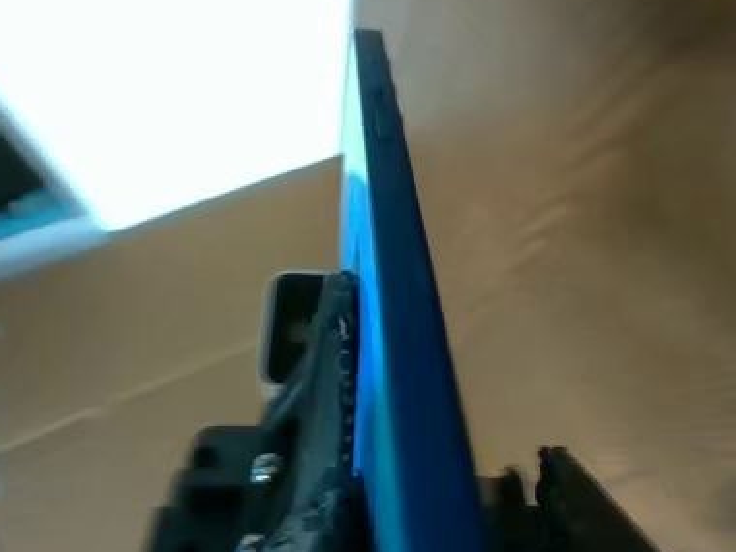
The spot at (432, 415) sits 7.9 centimetres from the camera.
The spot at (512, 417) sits 67.9 centimetres from the camera.
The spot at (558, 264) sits 45.0 centimetres from the camera.
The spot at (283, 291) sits 20.7 centimetres from the camera.
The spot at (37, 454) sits 78.8 centimetres from the camera.
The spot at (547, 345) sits 52.0 centimetres from the camera.
